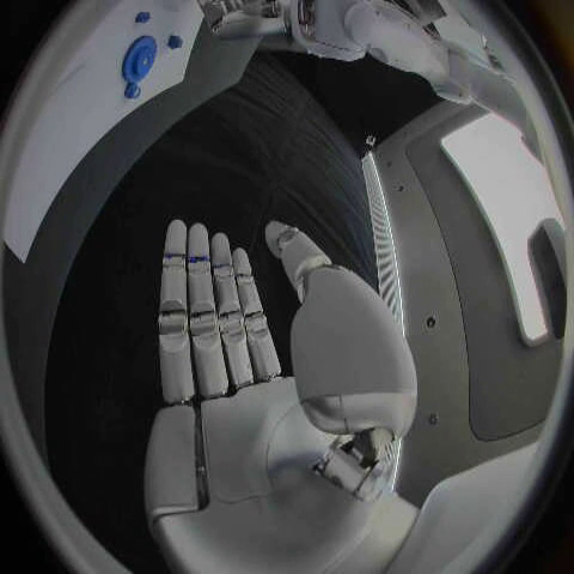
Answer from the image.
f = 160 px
Which is nearer in depth, pixel (380, 172) or pixel (214, 127)?
Answer:
pixel (214, 127)
Along the viewing direction, how far away is pixel (394, 187) in m?
Answer:
approx. 1.73 meters
Please determine how far apart pixel (398, 249) and pixel (380, 172) are. Report lengths in m.
Answer:
approx. 1.18 meters
does pixel (365, 176) sit further than 4.8 meters away from the lens
Answer:
nope
Tell me the distance from the camera to pixel (360, 219). Report lengths in m.
Answer:
approx. 1.49 meters
How far off is pixel (377, 232) from whoever took this picture in m?
Answer:
approx. 1.60 meters
distance camera pixel (398, 249)
Report lengths in m.
Answer:
approx. 1.55 meters
